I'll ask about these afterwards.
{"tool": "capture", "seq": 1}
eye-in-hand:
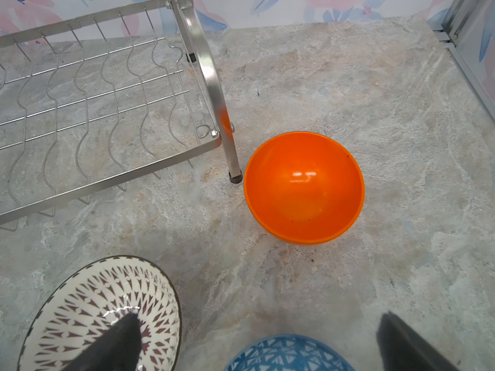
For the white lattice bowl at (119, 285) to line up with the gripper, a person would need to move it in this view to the right.
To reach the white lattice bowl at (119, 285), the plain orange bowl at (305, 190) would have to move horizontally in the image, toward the left.
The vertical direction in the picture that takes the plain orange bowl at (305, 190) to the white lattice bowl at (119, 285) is down.
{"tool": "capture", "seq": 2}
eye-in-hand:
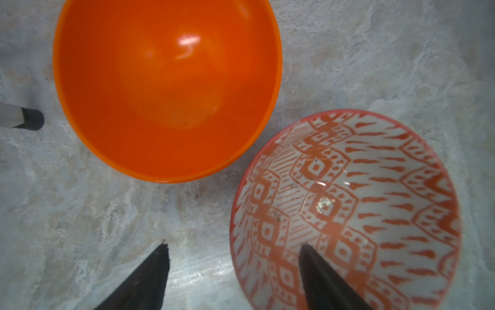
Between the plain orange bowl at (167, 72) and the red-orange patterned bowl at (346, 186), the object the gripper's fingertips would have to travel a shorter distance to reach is the red-orange patterned bowl.
